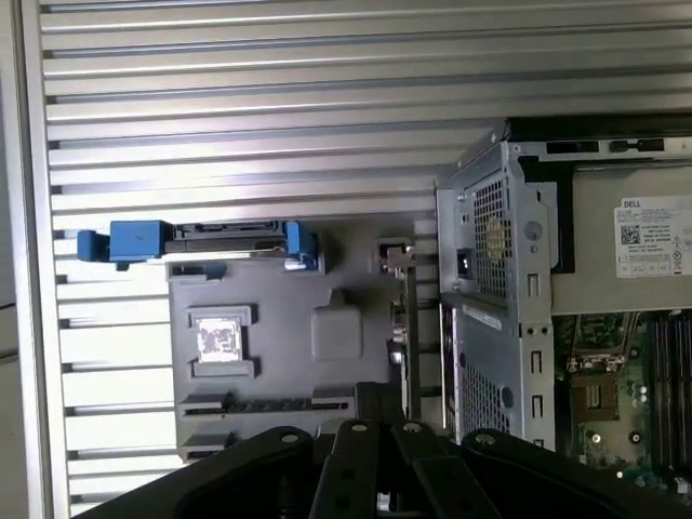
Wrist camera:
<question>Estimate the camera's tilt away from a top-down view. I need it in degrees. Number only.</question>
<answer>1</answer>
